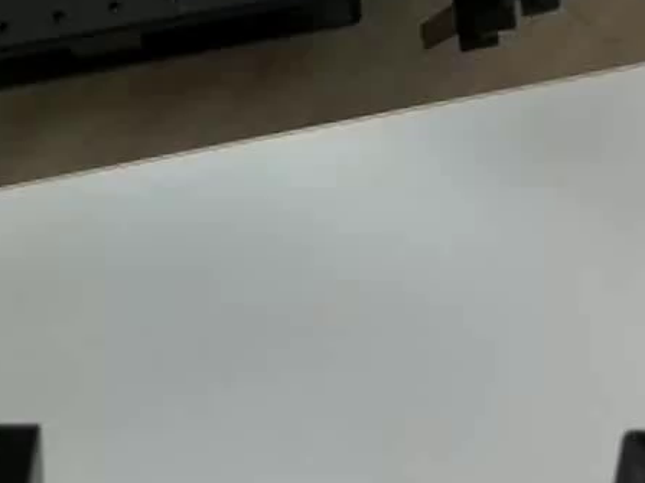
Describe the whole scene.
A large, plain pale surface fills most of the view, with a slanted edge and a brown surface beyond it. A black piece with small holes is at the top left, and some small dark blocky shapes are at the top right. Dark tips, probably the gripper's fingers, show at the two bottom corners.
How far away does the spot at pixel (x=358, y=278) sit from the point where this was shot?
About 65.4 centimeters
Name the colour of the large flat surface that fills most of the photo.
It is white, looking pale grey in places.
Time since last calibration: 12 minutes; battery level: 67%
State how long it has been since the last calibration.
It has been 12 minutes since the last calibration.
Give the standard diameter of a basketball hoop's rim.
A standard basketball rim is 18 inches, or about 46 cm, in diameter.
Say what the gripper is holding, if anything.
The gripper doesn't appear to be holding anything.
